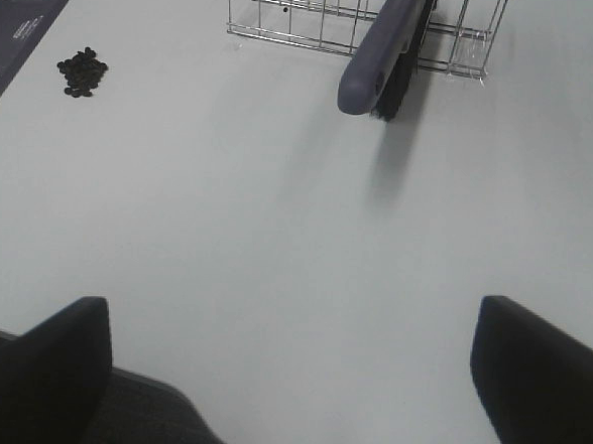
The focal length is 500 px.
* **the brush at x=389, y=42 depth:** 36.4 centimeters
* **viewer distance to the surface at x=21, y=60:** 53.5 centimeters
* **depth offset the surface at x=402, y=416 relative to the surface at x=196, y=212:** -8.9 centimeters
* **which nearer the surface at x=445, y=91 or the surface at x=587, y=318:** The surface at x=587, y=318
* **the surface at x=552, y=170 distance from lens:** 47.5 centimeters
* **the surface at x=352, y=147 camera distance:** 48.3 centimeters
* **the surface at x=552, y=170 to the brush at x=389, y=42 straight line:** 22.0 centimeters
